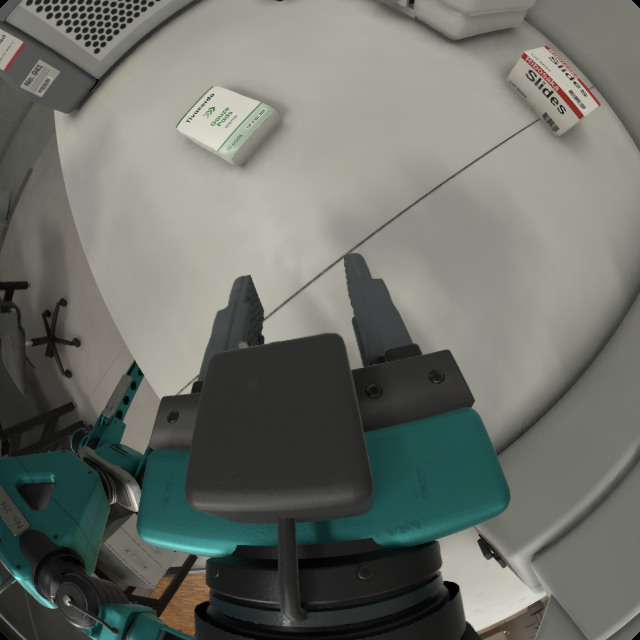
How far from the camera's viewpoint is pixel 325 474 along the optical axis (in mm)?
35

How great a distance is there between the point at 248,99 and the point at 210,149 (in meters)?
0.068

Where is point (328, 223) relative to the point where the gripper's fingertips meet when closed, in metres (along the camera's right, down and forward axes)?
(0.019, -0.068, 0.080)

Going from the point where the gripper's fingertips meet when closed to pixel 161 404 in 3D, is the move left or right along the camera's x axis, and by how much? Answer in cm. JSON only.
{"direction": "left", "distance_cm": 4.1}

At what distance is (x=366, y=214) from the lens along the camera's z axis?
0.760 ft

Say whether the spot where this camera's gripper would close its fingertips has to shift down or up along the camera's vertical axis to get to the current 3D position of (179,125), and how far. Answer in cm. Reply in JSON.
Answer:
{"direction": "up", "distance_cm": 20.0}

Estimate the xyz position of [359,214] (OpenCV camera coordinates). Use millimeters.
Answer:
(36, -97, 233)

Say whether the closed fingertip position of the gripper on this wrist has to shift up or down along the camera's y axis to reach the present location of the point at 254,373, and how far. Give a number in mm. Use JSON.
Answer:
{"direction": "down", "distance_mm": 32}

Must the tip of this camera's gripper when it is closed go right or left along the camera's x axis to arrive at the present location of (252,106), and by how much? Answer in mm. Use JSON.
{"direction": "left", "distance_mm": 58}

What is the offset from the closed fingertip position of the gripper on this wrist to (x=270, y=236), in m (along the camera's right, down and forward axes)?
(-0.036, -0.058, 0.088)

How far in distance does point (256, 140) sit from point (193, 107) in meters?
0.101

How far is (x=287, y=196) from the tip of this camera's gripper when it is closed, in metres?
0.129

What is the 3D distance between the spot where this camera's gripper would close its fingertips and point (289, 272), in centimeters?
9.4

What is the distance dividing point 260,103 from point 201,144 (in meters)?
0.077

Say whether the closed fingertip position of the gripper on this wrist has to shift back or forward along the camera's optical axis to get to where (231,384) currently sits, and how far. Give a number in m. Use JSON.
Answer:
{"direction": "back", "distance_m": 0.106}

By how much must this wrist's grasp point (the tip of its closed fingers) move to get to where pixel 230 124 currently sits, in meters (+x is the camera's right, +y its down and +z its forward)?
(-0.080, -0.178, 0.057)

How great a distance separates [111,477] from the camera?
15.47 inches

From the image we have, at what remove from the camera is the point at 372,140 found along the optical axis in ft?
0.731

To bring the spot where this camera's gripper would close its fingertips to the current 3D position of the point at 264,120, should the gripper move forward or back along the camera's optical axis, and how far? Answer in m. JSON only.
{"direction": "forward", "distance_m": 0.054}

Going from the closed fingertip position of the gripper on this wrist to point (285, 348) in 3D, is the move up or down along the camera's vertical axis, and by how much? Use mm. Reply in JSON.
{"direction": "down", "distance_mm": 27}
